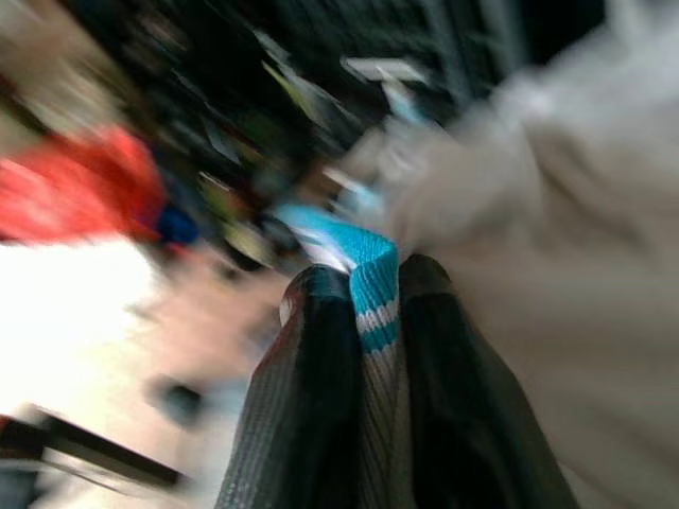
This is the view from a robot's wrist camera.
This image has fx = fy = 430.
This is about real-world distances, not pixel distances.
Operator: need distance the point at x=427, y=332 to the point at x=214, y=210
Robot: Roughly 1.062m.
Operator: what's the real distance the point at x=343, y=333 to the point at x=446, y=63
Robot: Roughly 1.062m.
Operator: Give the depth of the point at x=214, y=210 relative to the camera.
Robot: Roughly 1.071m.
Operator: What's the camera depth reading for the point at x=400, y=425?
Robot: Roughly 0.062m.
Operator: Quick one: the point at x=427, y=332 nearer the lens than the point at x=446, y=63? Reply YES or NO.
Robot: YES.
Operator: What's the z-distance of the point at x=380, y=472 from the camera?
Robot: Roughly 0.059m.
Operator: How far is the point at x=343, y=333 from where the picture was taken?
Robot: Roughly 0.066m.
